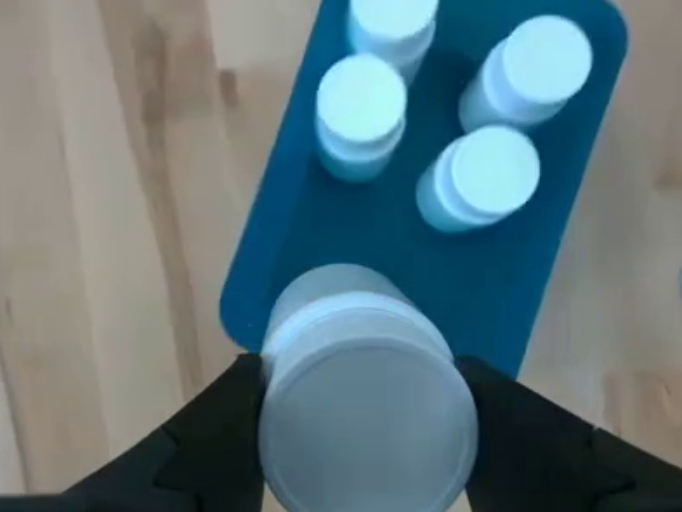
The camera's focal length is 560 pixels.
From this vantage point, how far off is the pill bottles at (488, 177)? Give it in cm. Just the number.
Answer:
23.2
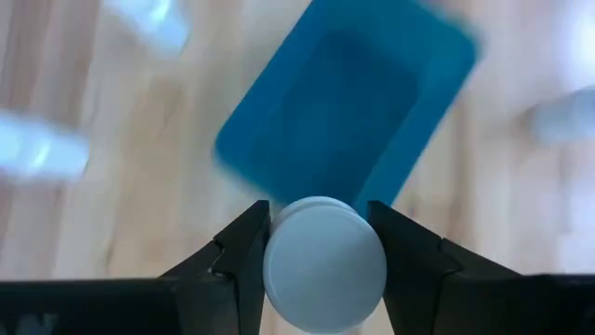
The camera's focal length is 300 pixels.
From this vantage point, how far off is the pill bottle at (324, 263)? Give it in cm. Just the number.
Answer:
8.0
